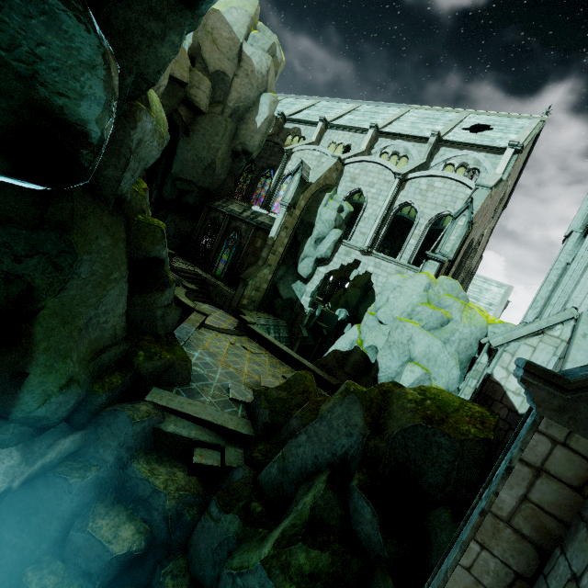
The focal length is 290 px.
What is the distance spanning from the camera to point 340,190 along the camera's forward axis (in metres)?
25.9

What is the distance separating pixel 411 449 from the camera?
19.7ft

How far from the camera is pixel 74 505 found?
706cm

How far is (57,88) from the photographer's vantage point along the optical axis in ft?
15.3

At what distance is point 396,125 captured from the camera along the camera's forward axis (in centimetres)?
2909

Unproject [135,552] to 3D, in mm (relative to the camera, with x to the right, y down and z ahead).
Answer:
(-3696, 6031, 6855)

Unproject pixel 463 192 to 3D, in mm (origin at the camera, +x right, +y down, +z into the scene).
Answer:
(12063, -7225, 20922)

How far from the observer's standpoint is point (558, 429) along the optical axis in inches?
113

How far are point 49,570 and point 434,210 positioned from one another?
25.2 metres

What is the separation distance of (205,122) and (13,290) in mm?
23719

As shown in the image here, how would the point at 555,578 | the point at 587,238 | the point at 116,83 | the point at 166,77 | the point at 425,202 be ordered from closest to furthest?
the point at 555,578
the point at 116,83
the point at 587,238
the point at 166,77
the point at 425,202

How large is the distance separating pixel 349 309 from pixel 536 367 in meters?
35.0

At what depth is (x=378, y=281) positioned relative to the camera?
902 inches

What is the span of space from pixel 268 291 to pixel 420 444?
2029cm

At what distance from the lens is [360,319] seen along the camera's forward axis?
3666cm

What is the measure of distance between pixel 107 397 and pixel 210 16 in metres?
31.2

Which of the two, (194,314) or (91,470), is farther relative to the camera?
(194,314)

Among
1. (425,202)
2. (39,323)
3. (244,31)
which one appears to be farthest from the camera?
(244,31)

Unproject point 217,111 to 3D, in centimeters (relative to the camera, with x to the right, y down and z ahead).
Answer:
(-672, -1597, 2575)

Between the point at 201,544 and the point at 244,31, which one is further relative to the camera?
the point at 244,31

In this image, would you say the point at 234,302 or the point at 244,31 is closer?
the point at 234,302

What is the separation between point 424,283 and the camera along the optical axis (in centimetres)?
1598

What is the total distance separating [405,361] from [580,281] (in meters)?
8.15
